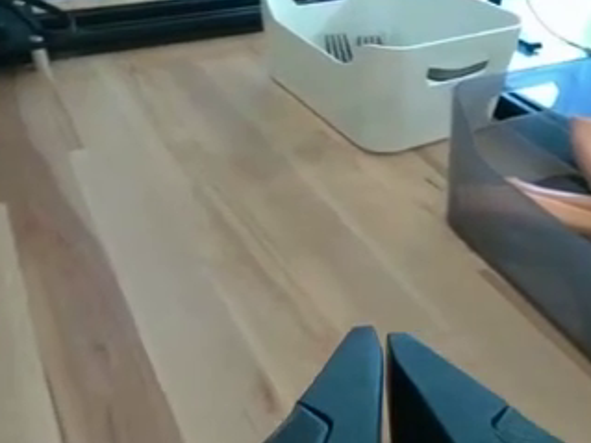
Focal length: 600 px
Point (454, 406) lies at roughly 7 centimeters from the camera.
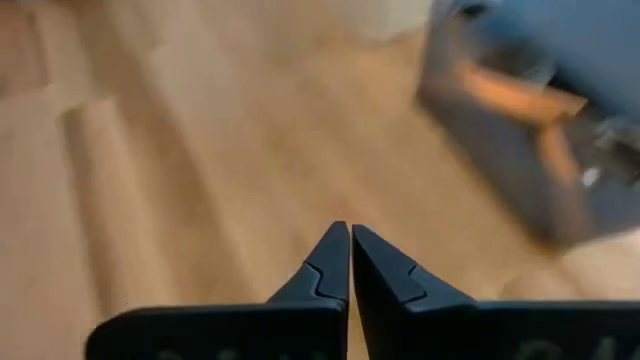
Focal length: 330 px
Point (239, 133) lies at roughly 27 centimeters from the camera.
